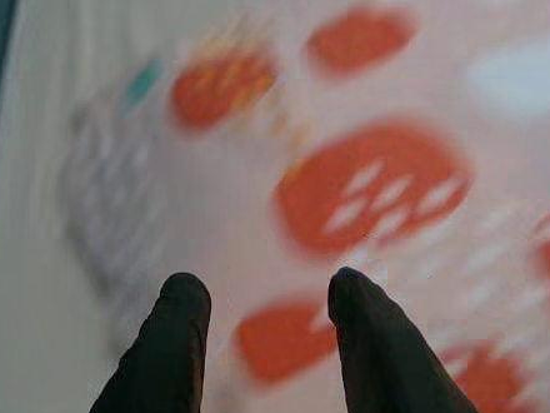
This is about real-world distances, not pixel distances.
distance the spot at (525, 326) to the spot at (200, 257):
0.162 metres
the spot at (459, 297) camera range:
0.238 metres
estimated 3D distance, the spot at (343, 234) to the spot at (25, 135):
0.435 metres
